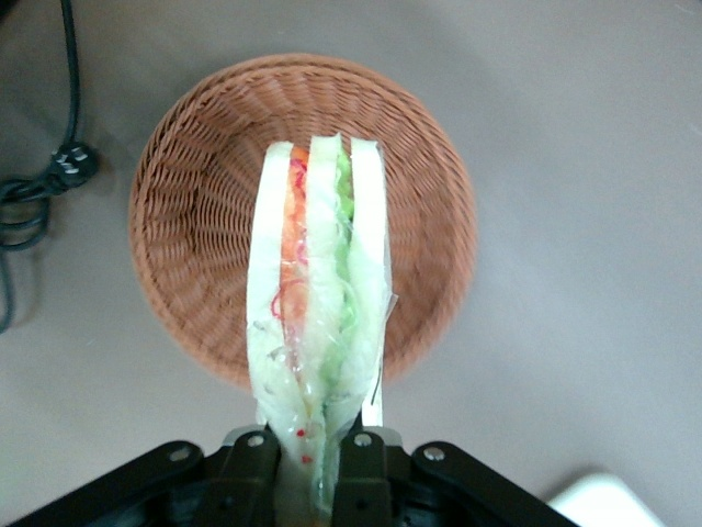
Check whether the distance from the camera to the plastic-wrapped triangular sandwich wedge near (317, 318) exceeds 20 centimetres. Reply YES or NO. NO
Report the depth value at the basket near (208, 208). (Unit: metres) 0.395 metres
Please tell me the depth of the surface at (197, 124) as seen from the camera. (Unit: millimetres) 354 millimetres
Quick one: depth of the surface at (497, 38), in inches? 14.5 inches
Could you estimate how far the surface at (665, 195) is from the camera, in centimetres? 39.2 centimetres
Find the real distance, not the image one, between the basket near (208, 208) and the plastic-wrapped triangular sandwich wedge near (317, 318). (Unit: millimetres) 303 millimetres
